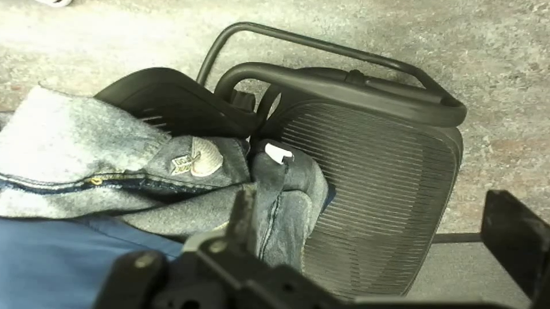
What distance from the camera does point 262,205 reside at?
1.770ft

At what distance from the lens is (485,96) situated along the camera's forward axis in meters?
1.237

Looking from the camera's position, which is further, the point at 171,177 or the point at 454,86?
the point at 454,86

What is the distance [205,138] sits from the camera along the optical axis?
1.574 ft

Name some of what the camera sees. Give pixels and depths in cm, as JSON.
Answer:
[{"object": "denim cloth", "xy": [187, 204], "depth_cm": 40.5}, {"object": "plain blue cloth", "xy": [15, 276], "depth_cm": 32.6}, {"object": "chair", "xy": [376, 172], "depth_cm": 87.5}]

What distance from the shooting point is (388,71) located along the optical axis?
1.208m

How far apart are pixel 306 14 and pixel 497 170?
2.532 ft

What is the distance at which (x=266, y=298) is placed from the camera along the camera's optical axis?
0.291 feet

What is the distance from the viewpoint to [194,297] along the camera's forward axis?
0.114m

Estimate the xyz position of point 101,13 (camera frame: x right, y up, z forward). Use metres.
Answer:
(-0.476, 0.389, 1.168)

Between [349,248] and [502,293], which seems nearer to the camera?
[349,248]

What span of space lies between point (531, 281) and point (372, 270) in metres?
0.876

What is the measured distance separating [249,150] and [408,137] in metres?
0.403

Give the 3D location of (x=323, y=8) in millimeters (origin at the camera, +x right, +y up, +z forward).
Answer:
(134, 405, 1158)

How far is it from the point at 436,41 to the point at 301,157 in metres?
0.734

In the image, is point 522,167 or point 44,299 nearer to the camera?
point 44,299

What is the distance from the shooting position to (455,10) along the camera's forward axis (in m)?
1.159

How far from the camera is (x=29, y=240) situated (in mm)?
319
